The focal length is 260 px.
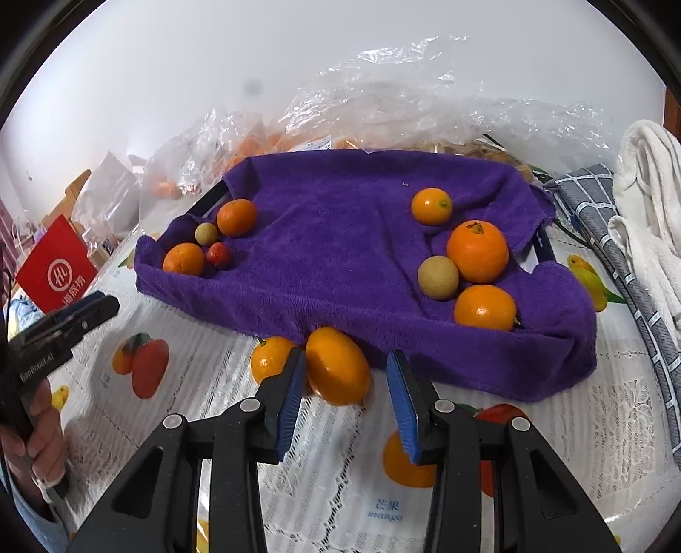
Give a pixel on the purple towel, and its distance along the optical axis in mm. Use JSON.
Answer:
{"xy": [341, 264], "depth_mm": 190}

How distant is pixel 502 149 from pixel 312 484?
351 millimetres

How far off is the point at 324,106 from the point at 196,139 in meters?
0.199

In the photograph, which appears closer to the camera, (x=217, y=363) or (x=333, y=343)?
(x=333, y=343)

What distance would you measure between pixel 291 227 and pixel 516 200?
20.6 centimetres

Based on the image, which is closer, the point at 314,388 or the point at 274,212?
the point at 314,388

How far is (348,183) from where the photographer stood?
10.59 inches

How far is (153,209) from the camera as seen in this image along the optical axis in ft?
1.164

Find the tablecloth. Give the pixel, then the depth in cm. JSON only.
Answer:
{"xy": [204, 383], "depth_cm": 14.8}

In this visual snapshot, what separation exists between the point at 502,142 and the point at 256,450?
0.350 meters

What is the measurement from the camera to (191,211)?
0.237 metres

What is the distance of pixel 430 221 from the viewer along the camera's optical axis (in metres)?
0.193

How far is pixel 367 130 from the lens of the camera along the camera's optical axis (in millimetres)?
266

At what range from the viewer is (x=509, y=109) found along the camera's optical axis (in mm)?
177

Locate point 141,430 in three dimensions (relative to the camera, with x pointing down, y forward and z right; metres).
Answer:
(0.101, 0.124, -0.146)

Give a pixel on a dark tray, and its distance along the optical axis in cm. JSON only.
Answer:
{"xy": [543, 249], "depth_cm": 14.6}

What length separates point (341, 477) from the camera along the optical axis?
10.6cm

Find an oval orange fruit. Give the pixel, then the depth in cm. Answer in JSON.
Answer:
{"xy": [339, 366], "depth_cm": 11.5}

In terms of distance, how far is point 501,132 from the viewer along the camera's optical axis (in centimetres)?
18.7

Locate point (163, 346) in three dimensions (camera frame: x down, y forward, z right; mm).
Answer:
(45, 171, -146)
